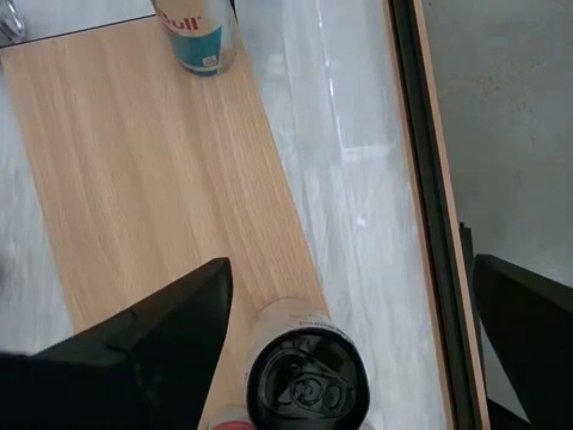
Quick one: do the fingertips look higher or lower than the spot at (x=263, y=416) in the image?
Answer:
Higher.
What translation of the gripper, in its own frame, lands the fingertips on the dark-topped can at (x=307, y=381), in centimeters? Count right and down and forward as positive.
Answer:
-1.3, 6.8, 3.3
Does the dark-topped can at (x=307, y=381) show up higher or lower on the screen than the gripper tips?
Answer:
Lower.
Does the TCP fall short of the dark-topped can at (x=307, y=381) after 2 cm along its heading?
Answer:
Yes.
